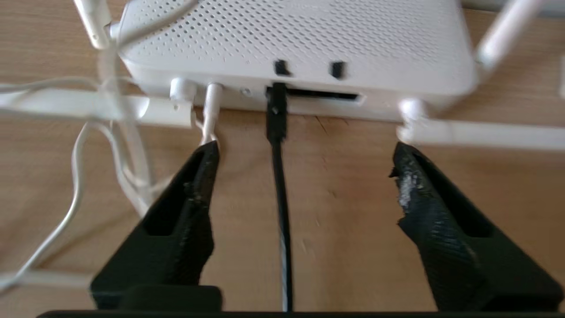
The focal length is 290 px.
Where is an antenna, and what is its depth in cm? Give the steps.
Location: (97, 18)
Endpoints: (84, 26), (110, 15)
Size in pixels = √((110 - 84)² + (26 - 15)²) = 28 px
Real size ≈ 1.6 cm
Distance from the camera = focal length × real size / size in pixels = 290 × 1.6 / 28 = 16.6 cm
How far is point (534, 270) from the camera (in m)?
0.064
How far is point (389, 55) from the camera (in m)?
0.171
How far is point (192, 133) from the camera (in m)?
0.181
